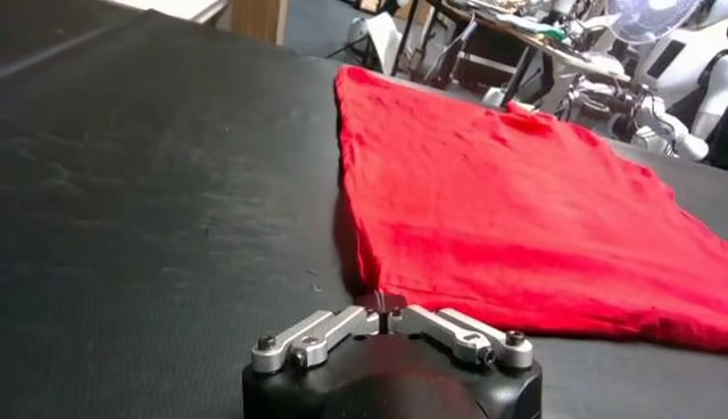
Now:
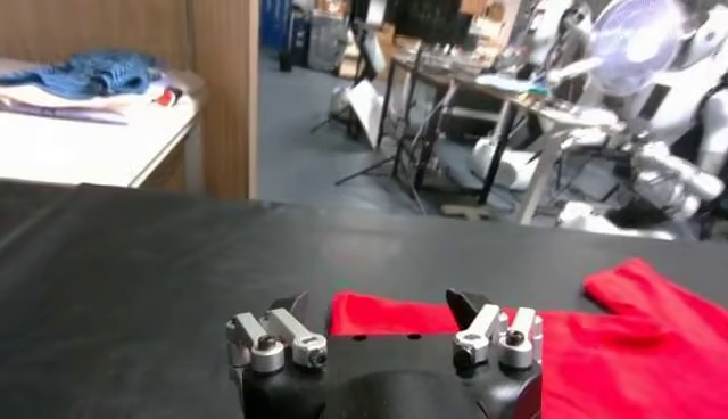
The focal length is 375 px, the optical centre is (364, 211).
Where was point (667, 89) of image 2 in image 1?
[680, 46]
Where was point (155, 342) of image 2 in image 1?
[223, 101]
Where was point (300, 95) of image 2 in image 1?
[318, 20]
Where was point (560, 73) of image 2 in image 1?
[583, 24]
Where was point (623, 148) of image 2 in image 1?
[626, 97]
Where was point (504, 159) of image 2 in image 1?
hidden
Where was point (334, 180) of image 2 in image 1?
hidden
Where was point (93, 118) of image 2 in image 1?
out of view
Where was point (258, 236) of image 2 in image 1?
[293, 68]
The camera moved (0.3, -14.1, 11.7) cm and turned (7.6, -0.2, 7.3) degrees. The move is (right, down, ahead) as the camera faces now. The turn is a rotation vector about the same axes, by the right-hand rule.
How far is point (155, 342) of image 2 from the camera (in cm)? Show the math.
Match in image 1: (223, 101)
Lens distortion: small
With the camera's turn undone = (223, 101) rotated by (-7.6, 0.2, -7.3) degrees = (219, 171)
Shift in y = 171 - 342 = -171 px
Pixels from centre = 171 - 211 = -40 px
Depth = (focal length · move down - pixels from centre · move ahead) / shift = (375 · (-14.1) - (-40) · 11.7) / (-171) = (-5287.5 - (-468)) / (-171) = -4819.5 / (-171) = 28.2 cm
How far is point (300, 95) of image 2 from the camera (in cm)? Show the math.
Match in image 1: (318, 20)
Lens distortion: small
With the camera's turn undone = (318, 20) rotated by (-7.6, 0.2, -7.3) degrees = (302, 86)
Shift in y = 86 - 95 = -9 px, too small to triangulate
Depth ≈ 428.5 cm
